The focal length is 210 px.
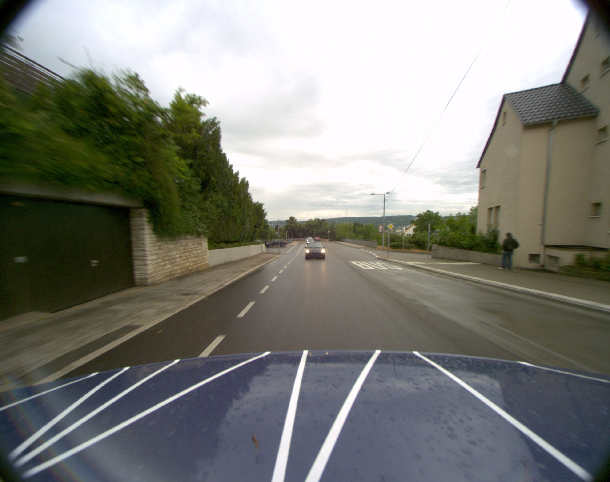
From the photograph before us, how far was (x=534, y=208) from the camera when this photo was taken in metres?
10.4

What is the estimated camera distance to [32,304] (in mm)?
4490

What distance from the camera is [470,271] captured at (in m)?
11.1

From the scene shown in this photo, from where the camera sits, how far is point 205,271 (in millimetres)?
10752

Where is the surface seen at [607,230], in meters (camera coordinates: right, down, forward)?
(12.16, -0.53, 8.64)

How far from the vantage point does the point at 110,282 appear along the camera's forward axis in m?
6.22

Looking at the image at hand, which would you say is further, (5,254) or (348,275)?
(348,275)

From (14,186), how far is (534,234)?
1767cm

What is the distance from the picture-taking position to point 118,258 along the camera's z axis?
257 inches

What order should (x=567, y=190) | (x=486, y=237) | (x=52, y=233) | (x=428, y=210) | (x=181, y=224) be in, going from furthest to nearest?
1. (x=428, y=210)
2. (x=486, y=237)
3. (x=567, y=190)
4. (x=181, y=224)
5. (x=52, y=233)

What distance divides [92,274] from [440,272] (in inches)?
513

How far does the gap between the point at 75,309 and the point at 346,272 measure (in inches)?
377

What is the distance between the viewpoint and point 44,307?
4.69 metres

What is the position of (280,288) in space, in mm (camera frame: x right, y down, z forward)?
(-933, 1604, 7651)

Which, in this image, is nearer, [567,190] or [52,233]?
[52,233]

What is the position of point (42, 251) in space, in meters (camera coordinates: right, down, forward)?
(-5.75, 0.18, 4.66)

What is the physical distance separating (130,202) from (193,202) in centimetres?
428

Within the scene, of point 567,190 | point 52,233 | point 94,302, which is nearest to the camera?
point 52,233

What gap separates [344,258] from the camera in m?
19.6

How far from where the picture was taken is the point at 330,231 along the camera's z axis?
253ft

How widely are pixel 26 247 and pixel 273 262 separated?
1283 centimetres

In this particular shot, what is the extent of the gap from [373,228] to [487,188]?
170 ft

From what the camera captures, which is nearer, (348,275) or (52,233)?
(52,233)
